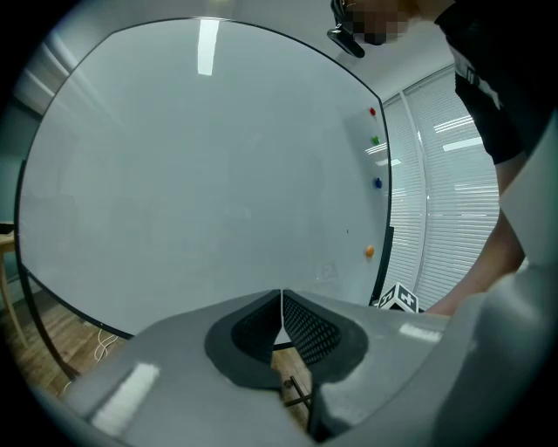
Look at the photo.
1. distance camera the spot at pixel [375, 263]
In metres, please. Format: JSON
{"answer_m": 0.32}
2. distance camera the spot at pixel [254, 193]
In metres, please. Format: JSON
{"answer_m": 0.20}
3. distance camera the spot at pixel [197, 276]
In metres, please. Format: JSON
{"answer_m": 0.19}
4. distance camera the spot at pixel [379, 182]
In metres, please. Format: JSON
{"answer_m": 0.29}
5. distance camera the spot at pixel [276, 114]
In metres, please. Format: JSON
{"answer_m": 0.21}
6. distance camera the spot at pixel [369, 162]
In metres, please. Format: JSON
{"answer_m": 0.29}
